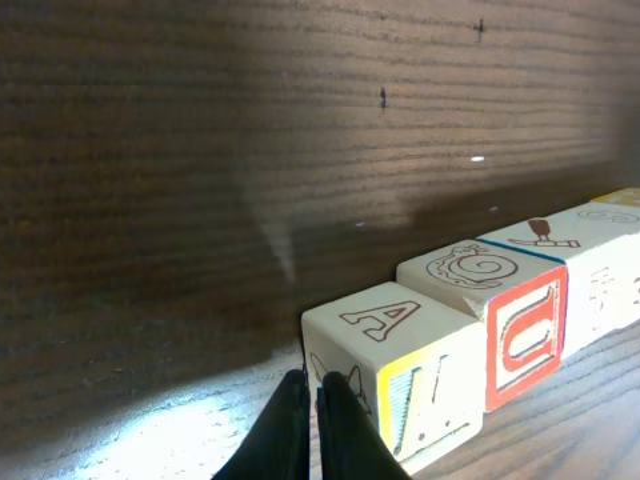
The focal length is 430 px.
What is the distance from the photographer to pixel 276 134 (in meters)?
0.10

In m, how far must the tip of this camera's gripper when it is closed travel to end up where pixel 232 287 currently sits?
0.03

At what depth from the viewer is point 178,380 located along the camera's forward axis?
0.10 meters

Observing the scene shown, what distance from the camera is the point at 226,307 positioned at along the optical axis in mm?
99

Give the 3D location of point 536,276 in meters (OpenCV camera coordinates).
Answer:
(0.053, 0.009, 0.105)

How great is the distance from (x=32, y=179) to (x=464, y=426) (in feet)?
0.34

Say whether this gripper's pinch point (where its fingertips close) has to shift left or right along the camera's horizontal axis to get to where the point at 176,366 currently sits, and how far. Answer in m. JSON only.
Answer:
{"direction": "left", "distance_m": 0.030}

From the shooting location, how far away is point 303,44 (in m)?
0.10

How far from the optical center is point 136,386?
0.09m

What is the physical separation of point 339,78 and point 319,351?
6.5cm

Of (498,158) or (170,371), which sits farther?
(498,158)

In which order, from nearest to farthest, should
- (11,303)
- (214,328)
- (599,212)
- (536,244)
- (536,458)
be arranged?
1. (11,303)
2. (214,328)
3. (536,244)
4. (599,212)
5. (536,458)

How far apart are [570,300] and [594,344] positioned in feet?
0.32

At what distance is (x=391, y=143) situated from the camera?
0.11 metres

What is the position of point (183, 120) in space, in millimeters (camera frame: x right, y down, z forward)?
(-28, -24, 87)

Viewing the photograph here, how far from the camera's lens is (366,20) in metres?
0.10

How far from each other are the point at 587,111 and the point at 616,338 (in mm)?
109

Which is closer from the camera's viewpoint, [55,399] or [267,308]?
[55,399]

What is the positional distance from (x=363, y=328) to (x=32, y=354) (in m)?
0.07

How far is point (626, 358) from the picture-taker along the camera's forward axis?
0.681 feet

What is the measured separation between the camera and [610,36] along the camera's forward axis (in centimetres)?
15.3

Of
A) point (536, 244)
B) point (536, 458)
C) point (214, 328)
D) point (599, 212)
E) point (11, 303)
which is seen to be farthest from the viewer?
point (536, 458)

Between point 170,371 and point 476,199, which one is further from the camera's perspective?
point 476,199

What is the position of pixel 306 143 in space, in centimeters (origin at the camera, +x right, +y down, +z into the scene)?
(-0.3, -2.3, 10.2)

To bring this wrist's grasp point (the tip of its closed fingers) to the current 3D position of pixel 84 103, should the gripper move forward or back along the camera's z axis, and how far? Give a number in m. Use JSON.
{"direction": "back", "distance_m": 0.017}

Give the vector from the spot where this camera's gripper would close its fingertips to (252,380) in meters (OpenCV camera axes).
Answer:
(-0.015, 0.001, 0.012)

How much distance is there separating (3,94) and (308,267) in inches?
2.76
